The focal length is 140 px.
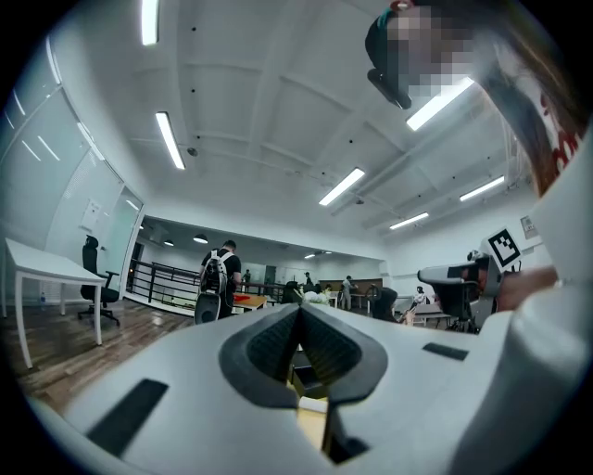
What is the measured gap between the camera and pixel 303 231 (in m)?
3.881

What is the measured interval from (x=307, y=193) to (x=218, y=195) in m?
2.407

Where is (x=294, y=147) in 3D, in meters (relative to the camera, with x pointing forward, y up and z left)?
(2.576, 1.822, 0.036)

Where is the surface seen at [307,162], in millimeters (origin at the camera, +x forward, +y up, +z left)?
(2841, 1601, -244)

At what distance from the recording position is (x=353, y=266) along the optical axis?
5792 millimetres

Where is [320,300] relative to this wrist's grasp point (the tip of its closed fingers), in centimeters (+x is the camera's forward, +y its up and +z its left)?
(50.1, -24.5, -10.4)

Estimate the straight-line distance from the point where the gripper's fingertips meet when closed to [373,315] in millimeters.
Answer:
1292

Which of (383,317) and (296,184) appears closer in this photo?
(383,317)

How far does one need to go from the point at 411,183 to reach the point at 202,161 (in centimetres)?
514.6

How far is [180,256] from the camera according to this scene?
472.0 cm

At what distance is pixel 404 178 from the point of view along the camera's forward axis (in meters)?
2.662

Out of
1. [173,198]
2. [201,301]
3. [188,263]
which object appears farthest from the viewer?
[188,263]

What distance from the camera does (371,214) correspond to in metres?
4.389

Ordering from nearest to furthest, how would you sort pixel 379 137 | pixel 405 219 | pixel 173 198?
pixel 379 137 < pixel 173 198 < pixel 405 219

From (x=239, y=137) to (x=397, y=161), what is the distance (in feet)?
10.457

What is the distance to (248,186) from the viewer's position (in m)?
3.617

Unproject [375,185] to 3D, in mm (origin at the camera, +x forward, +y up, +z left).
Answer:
(2929, 1203, -1881)

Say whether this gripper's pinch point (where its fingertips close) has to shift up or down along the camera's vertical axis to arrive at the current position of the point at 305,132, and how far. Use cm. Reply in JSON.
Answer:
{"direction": "up", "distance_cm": 198.5}

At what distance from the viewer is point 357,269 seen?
18.715ft

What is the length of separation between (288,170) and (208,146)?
201.3 centimetres

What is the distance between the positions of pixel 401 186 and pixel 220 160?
449.0cm

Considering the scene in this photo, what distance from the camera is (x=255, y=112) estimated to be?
186.6 cm

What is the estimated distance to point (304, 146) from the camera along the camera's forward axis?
2.541 m

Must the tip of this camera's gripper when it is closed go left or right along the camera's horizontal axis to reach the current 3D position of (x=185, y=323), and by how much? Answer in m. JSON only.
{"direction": "left", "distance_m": 2.069}

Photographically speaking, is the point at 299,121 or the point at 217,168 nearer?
the point at 299,121

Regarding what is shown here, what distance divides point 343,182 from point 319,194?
1671 mm

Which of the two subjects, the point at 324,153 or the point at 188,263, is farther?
the point at 188,263
